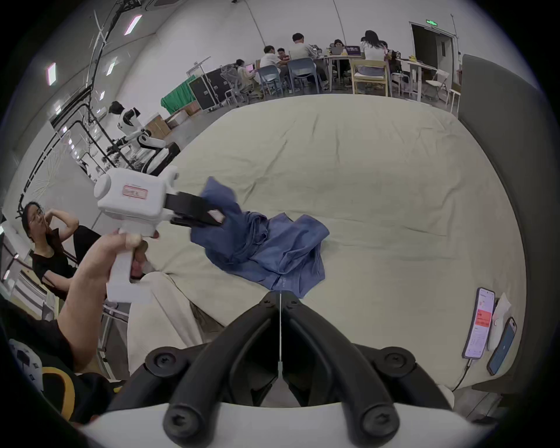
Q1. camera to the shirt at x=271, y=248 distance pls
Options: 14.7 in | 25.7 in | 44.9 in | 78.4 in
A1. 14.7 in

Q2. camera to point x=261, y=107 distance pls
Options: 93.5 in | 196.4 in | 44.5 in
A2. 44.5 in

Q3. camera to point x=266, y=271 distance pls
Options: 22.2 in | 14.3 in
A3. 14.3 in

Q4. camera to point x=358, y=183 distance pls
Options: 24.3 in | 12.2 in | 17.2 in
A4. 17.2 in

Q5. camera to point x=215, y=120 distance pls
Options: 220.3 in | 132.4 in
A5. 132.4 in

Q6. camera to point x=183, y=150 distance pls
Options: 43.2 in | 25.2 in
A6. 43.2 in

